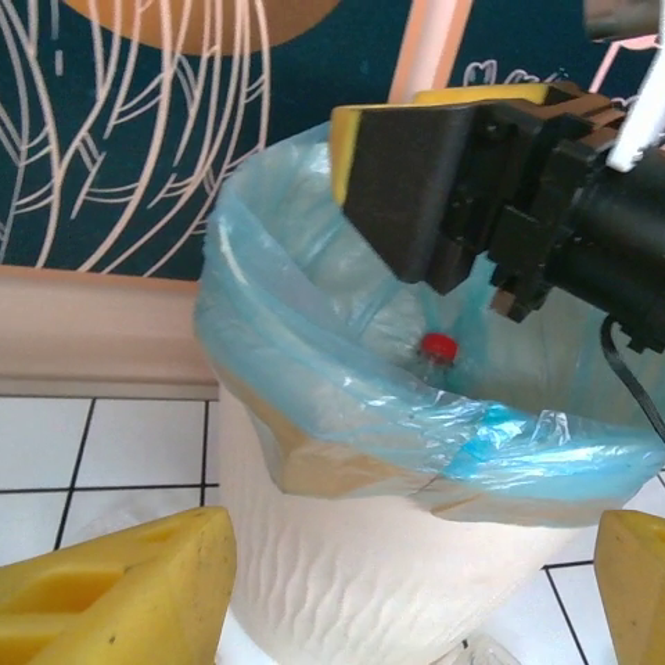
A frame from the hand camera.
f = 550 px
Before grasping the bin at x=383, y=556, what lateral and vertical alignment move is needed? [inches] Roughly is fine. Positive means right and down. [-1, +5]
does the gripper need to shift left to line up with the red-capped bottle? Nope.
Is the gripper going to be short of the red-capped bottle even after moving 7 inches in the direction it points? Yep.
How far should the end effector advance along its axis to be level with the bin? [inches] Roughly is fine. 4
